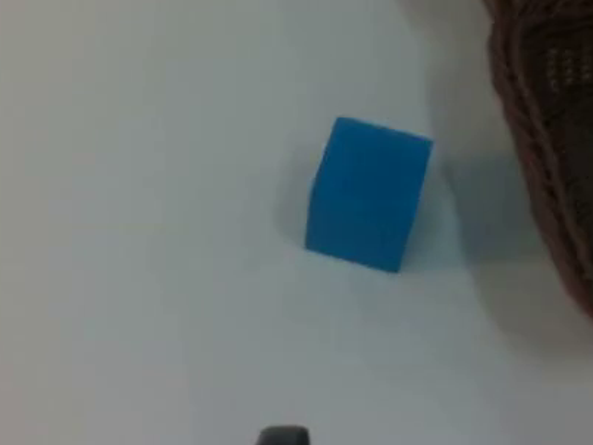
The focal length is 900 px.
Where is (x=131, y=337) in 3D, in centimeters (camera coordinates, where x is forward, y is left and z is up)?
(42.6, 7.7, -5.4)

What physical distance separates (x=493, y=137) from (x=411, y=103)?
0.163 feet

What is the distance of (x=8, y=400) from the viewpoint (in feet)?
1.341

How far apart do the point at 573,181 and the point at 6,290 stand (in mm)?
288

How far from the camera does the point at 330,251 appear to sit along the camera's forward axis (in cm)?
44.8

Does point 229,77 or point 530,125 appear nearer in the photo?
point 530,125

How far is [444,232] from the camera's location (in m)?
0.461

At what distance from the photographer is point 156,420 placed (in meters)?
0.405

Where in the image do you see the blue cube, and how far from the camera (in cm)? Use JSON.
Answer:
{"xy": [367, 196], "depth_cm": 41.2}

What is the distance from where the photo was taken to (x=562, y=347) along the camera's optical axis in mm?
429

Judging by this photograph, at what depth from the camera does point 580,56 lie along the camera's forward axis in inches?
18.88

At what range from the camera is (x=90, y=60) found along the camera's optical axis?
51.4 centimetres

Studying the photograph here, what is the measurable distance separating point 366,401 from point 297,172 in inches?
5.18

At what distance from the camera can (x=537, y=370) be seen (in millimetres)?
422

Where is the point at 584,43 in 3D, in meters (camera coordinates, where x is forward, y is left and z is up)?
(0.474, -0.152, 0.095)

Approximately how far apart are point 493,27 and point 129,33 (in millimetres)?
208

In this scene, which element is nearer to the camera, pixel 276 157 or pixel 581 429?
pixel 581 429

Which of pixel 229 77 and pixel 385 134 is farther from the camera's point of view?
pixel 229 77
